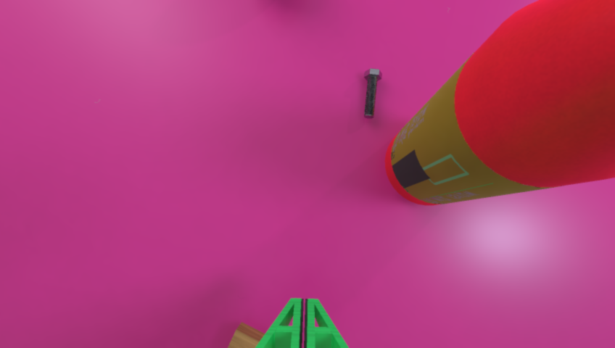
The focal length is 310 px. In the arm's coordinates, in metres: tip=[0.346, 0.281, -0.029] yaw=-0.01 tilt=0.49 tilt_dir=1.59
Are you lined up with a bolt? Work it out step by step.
Bolt: at (371, 90)
Going straight down, the gripper lands at: (306, 280)
Offset right in the picture ≈ 0.036 m
Offset up in the picture ≈ 0.110 m
Picture right, in the arm's axes = (cos(yaw), sin(yaw)) = (cos(-0.01), sin(-0.01)) = (1.000, -0.010)
Picture up, in the arm's axes = (-sin(yaw), cos(yaw)) = (0.010, 1.000)
Move = offset right × picture right + offset up × picture up = 0.036 × (1.000, -0.010) + 0.110 × (0.010, 1.000) = (0.037, 0.110) m
Goal = tip + move = (0.346, 0.281) + (0.037, 0.110) = (0.383, 0.391) m
Distance to move = √(0.037² + 0.110²) = 0.116 m
Lined up (within 0.02 m)? 0.116 ≥ 0.02, so no
